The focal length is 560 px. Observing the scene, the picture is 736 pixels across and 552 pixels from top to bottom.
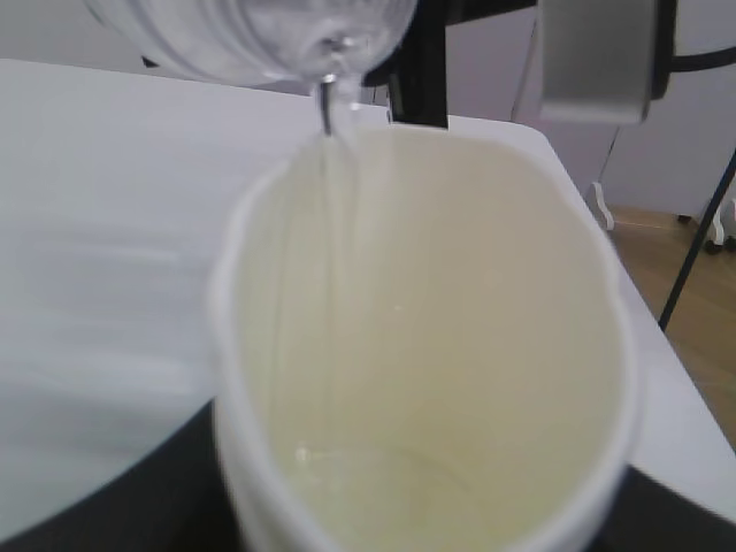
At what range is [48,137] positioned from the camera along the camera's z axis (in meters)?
0.363

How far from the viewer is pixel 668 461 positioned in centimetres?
19.4

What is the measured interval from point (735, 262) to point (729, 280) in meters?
0.114

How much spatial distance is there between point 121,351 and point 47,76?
34.9cm

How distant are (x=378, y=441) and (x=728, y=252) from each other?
1803 mm

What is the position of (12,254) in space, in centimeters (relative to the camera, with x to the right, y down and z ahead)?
(-15.8, -0.1, 25.4)

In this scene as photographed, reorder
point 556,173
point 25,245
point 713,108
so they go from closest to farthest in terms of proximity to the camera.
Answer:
point 25,245, point 556,173, point 713,108

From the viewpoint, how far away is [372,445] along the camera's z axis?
164mm

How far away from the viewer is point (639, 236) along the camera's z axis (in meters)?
1.646

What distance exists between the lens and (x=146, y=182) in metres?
0.328

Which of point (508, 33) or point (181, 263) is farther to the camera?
point (508, 33)

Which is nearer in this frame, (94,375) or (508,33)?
(94,375)

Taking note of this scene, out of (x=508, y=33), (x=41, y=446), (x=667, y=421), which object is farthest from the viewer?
(x=508, y=33)

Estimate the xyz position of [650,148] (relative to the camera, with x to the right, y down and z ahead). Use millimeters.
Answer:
(764, -293, 1545)

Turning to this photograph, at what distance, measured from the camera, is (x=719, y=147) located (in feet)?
5.139

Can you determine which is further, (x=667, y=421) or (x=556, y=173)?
(x=556, y=173)

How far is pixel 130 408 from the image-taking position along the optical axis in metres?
0.189

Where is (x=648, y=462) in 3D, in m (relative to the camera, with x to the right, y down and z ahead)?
(0.095, 0.070, 0.193)

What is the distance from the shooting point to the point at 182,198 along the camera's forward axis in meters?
0.317

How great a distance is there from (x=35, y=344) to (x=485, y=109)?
1236mm

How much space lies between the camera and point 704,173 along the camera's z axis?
1608mm

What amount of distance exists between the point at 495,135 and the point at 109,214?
302 millimetres
